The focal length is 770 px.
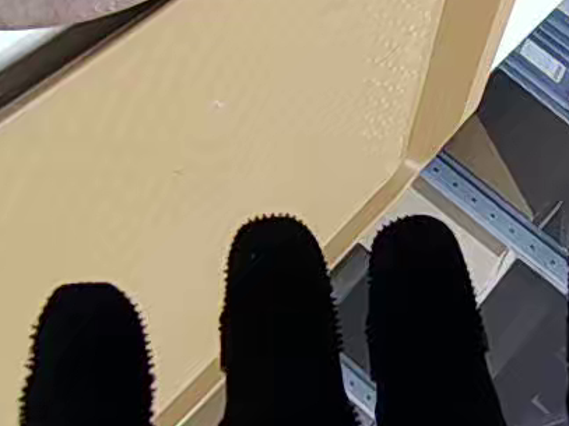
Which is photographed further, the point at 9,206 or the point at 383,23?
the point at 383,23

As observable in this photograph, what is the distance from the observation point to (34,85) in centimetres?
20.7

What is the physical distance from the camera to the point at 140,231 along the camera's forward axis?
28.6 cm

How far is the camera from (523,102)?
2.205ft

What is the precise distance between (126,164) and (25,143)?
0.161 feet

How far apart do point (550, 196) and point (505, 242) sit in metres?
0.056

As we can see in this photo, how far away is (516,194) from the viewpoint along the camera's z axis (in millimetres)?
651

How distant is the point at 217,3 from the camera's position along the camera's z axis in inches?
9.49

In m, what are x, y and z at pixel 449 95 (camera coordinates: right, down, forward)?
(0.097, -0.068, 0.448)

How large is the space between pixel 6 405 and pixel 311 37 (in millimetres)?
178

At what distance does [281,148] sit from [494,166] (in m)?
0.367

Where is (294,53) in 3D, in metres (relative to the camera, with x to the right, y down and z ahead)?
(0.005, -0.061, 0.301)

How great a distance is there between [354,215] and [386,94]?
0.335 feet

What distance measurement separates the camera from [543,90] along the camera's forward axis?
2.200 feet

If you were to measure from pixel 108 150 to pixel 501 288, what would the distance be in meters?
0.467

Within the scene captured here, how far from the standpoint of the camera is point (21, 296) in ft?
0.810

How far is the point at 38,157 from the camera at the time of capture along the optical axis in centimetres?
21.4

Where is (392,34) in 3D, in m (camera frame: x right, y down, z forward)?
(0.052, -0.085, 0.370)

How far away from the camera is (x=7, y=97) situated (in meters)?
0.201
